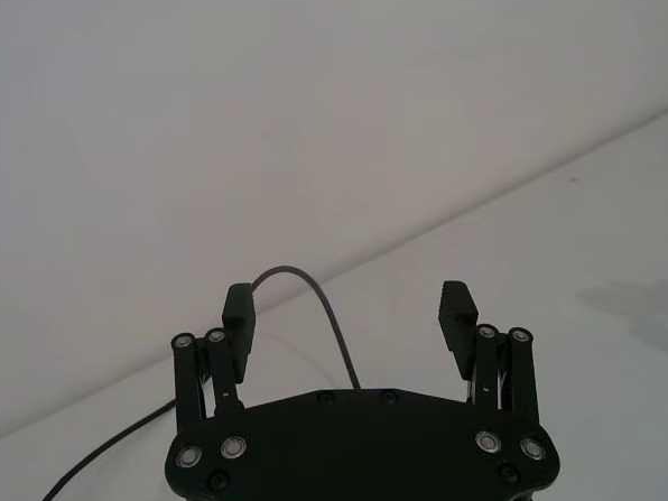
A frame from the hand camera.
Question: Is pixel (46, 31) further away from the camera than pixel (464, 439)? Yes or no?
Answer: Yes.

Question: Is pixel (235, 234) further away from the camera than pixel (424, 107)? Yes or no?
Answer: No.

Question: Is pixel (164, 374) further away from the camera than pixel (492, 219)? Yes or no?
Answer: No.

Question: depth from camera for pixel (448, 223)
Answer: Depth: 474 mm.

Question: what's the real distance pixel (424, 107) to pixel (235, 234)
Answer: Around 233 mm, point to point.

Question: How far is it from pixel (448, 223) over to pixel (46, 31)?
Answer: Roughly 381 mm.

